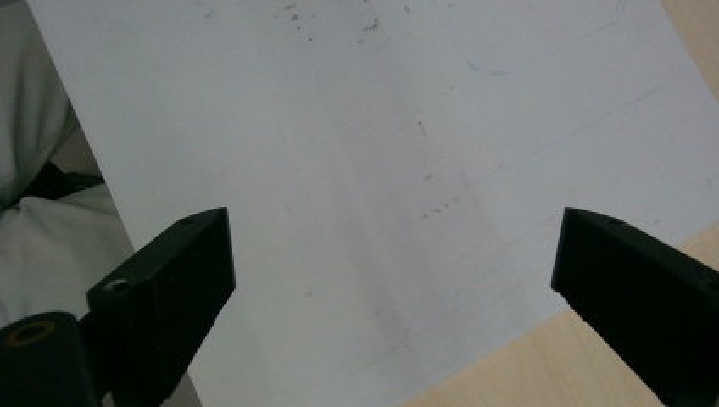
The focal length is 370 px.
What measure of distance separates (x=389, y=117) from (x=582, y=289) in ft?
0.756

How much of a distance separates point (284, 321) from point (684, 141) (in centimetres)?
37.5

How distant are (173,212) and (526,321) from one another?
28.4cm

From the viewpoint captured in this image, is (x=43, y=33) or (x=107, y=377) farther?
(x=43, y=33)

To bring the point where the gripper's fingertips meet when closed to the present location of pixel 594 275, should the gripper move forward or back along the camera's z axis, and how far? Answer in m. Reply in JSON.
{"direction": "back", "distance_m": 0.027}

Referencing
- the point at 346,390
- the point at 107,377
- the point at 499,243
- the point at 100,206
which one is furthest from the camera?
the point at 100,206

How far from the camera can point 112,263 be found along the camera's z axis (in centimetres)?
38.3

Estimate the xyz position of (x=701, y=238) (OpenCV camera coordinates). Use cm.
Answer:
(29.6, 3.0, 31.6)

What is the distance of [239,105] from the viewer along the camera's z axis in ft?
0.946

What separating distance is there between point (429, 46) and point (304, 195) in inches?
6.49

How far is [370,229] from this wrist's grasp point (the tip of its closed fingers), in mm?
175

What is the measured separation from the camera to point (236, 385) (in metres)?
0.263

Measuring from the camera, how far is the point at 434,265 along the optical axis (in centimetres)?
28.8

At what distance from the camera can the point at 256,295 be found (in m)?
0.272

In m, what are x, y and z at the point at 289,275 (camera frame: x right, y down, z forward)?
(-0.052, 0.054, 0.276)

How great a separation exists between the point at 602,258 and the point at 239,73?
28.2 cm

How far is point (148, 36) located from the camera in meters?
0.288

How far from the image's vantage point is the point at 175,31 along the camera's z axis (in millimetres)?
291

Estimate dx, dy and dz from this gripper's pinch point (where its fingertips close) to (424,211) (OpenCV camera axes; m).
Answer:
(0.043, 0.000, 0.180)

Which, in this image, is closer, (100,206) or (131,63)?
(131,63)

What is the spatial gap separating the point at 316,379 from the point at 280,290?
0.069 metres

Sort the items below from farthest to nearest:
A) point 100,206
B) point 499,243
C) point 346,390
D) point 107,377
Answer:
point 100,206, point 499,243, point 346,390, point 107,377

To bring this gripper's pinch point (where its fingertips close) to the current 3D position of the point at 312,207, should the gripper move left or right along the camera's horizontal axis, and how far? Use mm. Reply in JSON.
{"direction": "left", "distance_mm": 44}

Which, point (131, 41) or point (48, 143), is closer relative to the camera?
point (131, 41)

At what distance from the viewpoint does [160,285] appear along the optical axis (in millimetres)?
67

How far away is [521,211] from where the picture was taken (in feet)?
0.987

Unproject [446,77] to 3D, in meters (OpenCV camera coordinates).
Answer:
(0.074, -0.106, 0.309)
